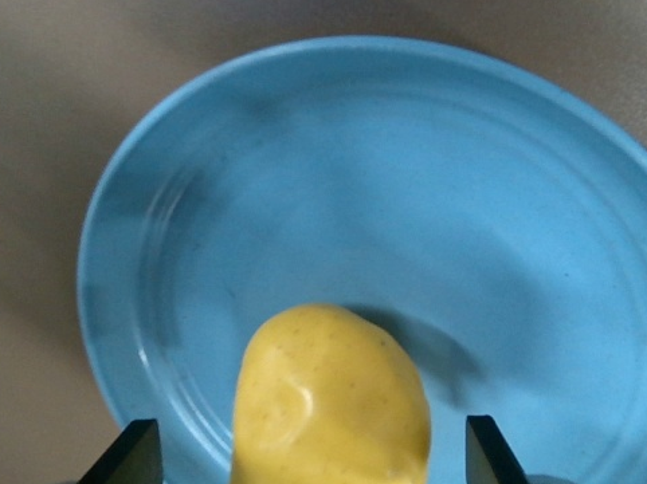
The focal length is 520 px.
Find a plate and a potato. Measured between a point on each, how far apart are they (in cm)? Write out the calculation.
Plate: at (520, 254), depth ≈ 14.8 cm
Potato: at (333, 432), depth ≈ 13.5 cm
Offset across the image ≈ 7.0 cm
Depth offset = 14.8 - 13.5 = 1.3 cm
Straight-line distance = √(offset across the image² + depth offset²) = √(7.0² + 1.3²) = 7.1 cm
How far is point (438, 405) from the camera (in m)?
0.173
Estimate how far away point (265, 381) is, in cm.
14.4
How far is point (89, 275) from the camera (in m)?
0.177
